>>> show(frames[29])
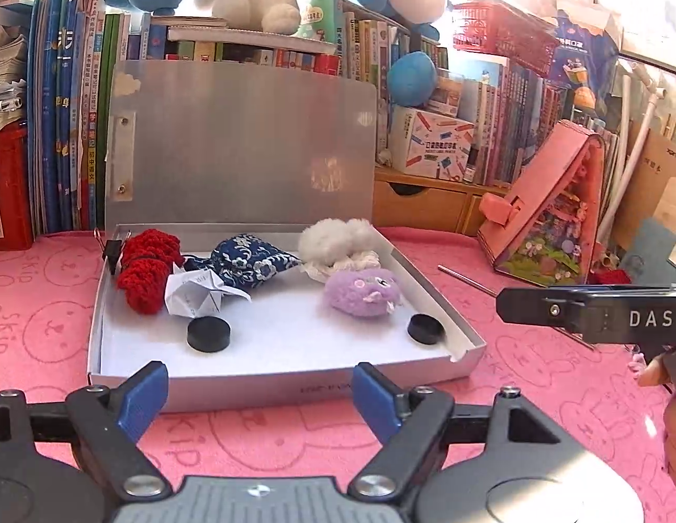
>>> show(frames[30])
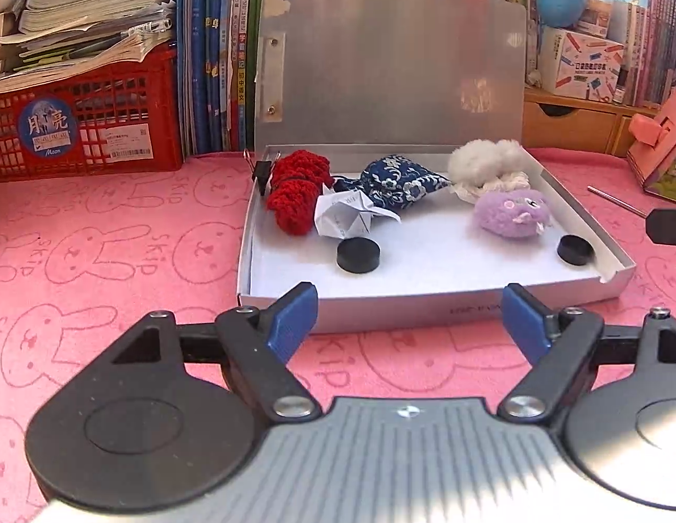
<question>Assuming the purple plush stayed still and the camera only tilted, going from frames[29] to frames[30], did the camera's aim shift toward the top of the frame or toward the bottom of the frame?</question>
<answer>toward the bottom of the frame</answer>
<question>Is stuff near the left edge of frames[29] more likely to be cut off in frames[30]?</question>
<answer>no</answer>
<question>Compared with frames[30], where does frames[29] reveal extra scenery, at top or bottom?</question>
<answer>top</answer>
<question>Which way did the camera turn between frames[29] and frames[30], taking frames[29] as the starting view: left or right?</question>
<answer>left</answer>
